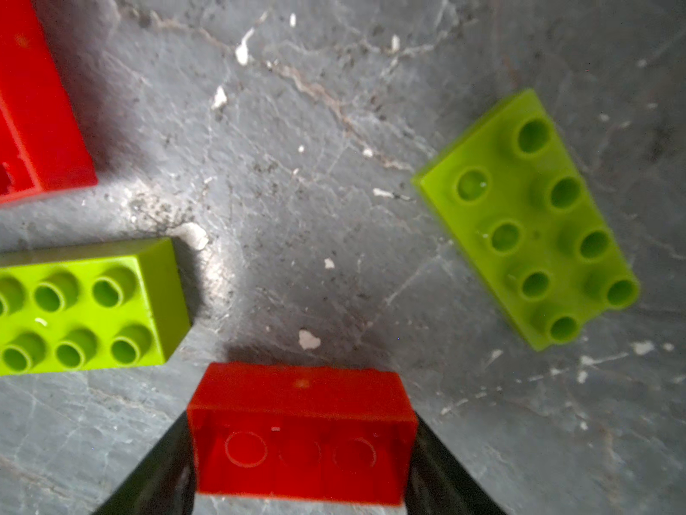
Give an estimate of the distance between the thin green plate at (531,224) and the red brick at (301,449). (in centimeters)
8.7 centimeters
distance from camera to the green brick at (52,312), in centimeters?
7.5 centimeters
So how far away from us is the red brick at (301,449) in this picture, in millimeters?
82 millimeters
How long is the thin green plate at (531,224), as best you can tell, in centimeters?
6.3 centimeters
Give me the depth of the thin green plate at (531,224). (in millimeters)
78 millimeters
